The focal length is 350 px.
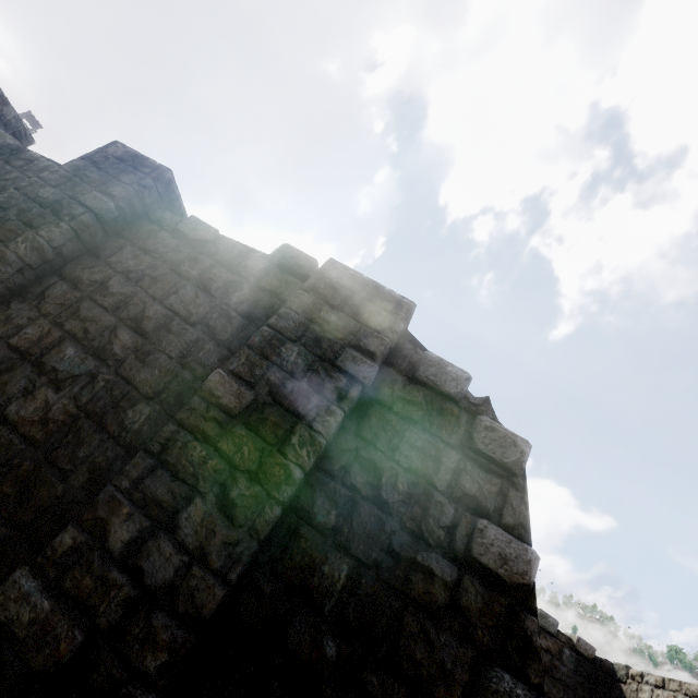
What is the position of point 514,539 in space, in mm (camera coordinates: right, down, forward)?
(1524, 1755, 3219)

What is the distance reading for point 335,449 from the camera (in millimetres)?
3582

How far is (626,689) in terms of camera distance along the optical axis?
30.5 ft

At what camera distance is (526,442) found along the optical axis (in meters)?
3.76

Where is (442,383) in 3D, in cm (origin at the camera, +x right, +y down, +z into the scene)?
(109, 40, 408)

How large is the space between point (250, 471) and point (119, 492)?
40.9 inches

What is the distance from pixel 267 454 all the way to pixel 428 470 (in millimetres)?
1620

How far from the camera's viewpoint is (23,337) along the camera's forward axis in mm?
3986

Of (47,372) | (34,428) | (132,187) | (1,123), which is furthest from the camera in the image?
(1,123)

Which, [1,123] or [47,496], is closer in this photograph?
[47,496]

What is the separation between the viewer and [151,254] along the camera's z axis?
4844 mm

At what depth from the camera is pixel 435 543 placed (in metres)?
3.20

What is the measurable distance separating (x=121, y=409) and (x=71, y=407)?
50 centimetres

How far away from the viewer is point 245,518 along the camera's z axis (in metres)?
2.82

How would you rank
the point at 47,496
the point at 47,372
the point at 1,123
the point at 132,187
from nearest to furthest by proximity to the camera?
the point at 47,496 → the point at 47,372 → the point at 132,187 → the point at 1,123

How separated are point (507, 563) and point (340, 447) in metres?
1.81

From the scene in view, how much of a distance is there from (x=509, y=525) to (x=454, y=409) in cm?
122

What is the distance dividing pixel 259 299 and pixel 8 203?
140 inches

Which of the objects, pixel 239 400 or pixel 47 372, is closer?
pixel 239 400

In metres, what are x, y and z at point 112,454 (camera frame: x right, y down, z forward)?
(-2.28, 1.02, 3.38)

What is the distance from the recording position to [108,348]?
157 inches

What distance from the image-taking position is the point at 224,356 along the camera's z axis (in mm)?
4062

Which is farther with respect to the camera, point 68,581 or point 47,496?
point 47,496
